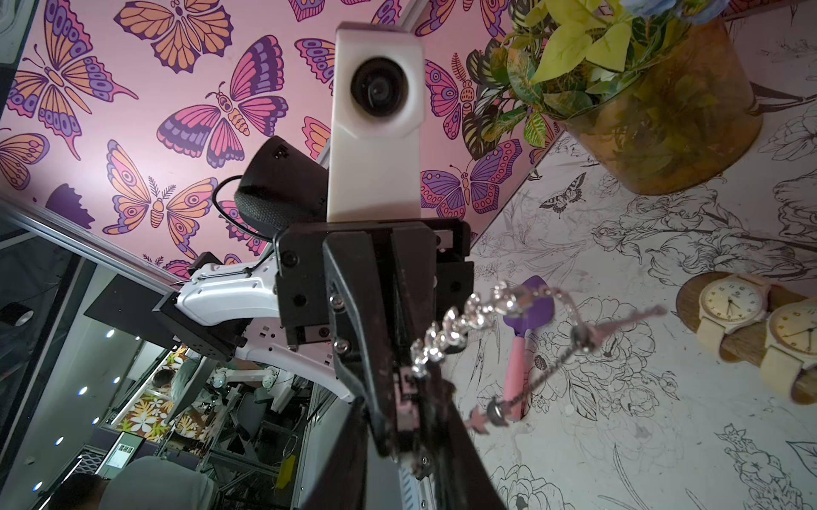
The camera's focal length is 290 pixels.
Input: In this image, is the watch seen at x=733, y=301 less than 50cm from the tips of the fingers?
Output: Yes
